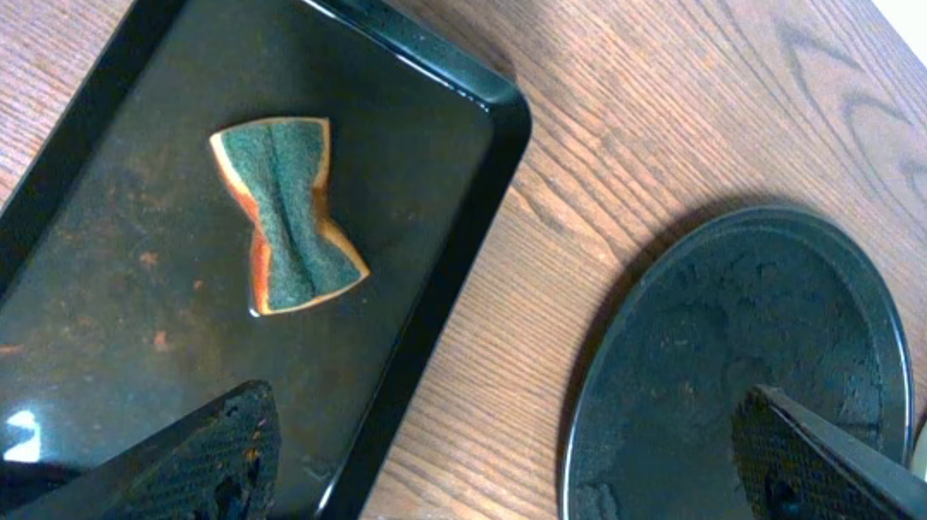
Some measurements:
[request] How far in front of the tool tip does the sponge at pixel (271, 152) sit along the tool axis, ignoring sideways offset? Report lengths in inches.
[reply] approximately 6.9 in
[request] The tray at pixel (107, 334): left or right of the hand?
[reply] left
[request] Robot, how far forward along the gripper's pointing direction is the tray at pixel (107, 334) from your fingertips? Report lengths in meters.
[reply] approximately 0.133 m
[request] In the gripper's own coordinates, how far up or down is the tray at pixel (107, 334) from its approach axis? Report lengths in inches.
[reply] 3.5 in down
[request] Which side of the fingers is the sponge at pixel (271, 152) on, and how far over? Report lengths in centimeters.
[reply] 11.0 cm left
